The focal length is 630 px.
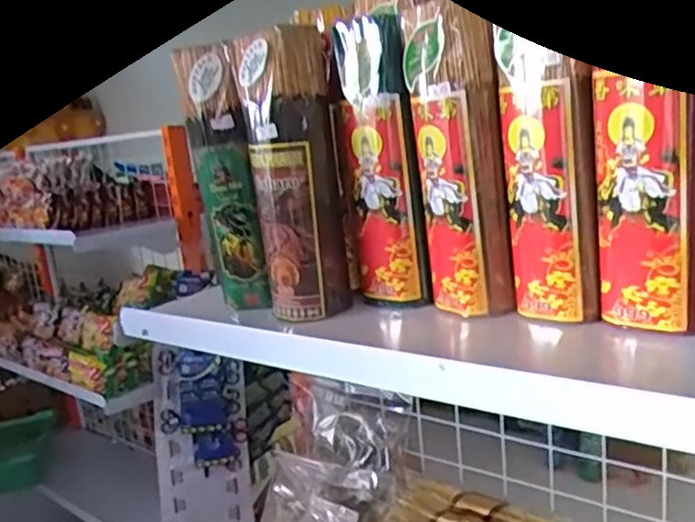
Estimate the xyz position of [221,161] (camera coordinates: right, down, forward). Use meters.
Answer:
(-0.129, -0.102, 0.642)

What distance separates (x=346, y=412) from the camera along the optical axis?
916mm

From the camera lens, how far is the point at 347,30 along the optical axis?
60.2 centimetres

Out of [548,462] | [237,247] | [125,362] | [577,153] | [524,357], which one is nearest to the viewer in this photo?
[577,153]

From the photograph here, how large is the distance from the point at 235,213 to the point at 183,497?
3.973ft

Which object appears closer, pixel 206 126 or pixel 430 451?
pixel 206 126

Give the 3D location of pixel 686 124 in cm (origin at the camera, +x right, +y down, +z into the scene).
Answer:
(24.4, -9.8, 45.1)

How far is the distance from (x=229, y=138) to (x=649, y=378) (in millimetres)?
447

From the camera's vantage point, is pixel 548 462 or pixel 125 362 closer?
pixel 548 462

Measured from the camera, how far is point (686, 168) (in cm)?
45.8

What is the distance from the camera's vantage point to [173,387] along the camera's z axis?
1.60 metres

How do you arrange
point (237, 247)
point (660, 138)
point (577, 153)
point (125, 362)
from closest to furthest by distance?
point (660, 138) < point (577, 153) < point (237, 247) < point (125, 362)

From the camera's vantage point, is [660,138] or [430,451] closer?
[660,138]

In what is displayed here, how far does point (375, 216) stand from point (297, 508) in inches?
17.95

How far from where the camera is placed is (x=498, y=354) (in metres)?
0.59

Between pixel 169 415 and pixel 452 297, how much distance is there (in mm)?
1203

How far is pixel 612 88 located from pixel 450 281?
0.21m

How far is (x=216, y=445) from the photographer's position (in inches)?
62.59

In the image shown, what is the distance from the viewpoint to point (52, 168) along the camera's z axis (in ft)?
5.97

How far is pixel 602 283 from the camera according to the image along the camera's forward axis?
521mm

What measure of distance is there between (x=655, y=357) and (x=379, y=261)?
26.1 centimetres

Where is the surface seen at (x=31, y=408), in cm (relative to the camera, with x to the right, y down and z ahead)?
(-127.0, 59.2, 251.5)

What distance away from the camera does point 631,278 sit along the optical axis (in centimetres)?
49.2
